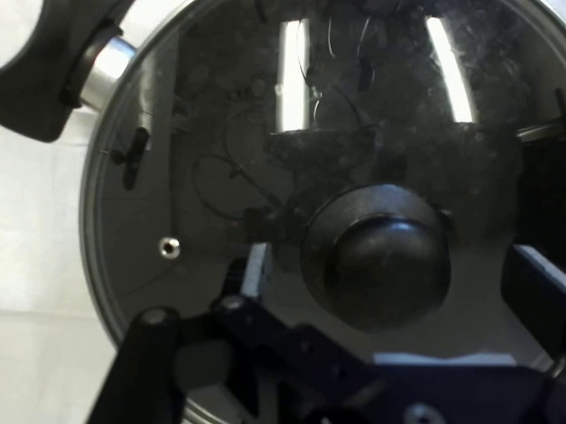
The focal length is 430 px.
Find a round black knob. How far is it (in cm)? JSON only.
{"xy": [388, 262], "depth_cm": 14.4}
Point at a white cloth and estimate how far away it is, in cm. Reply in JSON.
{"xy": [19, 349], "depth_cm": 34.1}
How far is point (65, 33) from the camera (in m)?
0.19
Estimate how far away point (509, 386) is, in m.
0.09
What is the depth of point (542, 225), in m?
0.20
